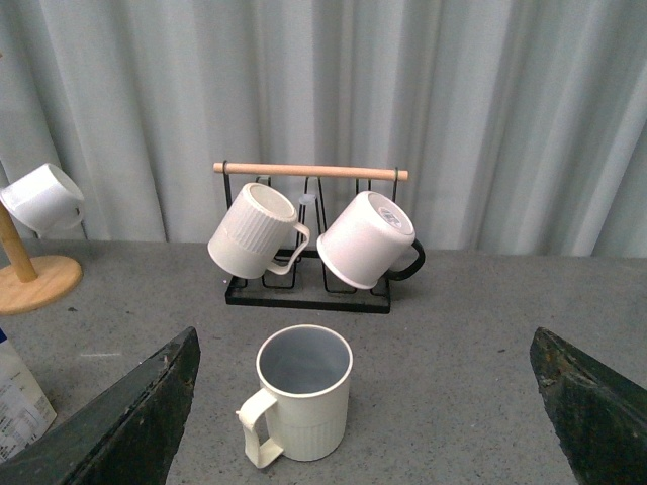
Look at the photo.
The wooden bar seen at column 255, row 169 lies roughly 450mm from the fingertips.
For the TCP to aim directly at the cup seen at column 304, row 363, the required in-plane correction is 28mm left and 234mm down.
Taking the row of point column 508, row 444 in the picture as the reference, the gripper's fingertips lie above it.
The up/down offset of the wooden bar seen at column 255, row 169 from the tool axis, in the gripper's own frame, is 104mm down.
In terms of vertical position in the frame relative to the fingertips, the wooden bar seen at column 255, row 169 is further up.
